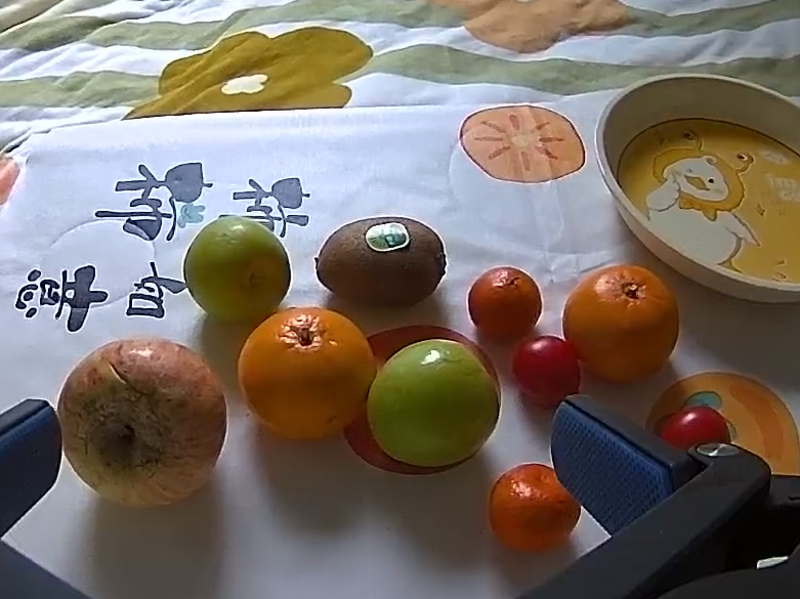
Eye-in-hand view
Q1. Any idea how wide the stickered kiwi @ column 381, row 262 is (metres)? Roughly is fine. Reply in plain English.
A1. The true width of the stickered kiwi @ column 381, row 262 is 0.05 m.

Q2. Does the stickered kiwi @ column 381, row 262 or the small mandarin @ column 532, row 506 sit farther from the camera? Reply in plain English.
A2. Out of the stickered kiwi @ column 381, row 262 and the small mandarin @ column 532, row 506, the one further from the camera is the stickered kiwi.

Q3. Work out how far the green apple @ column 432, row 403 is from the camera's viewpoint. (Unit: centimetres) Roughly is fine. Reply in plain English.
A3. Looking through the camera, the green apple @ column 432, row 403 is about 31 cm away.

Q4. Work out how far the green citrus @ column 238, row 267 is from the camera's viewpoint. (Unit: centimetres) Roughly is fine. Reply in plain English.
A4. From where the picture was taken, the green citrus @ column 238, row 267 is about 37 cm away.

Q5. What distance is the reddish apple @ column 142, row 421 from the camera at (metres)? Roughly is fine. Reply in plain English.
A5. The reddish apple @ column 142, row 421 sits 0.29 m from the camera.

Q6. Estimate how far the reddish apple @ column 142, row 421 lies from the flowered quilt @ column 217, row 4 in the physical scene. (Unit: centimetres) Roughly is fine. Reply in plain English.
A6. The direct distance between the flowered quilt @ column 217, row 4 and the reddish apple @ column 142, row 421 works out to 85 cm.

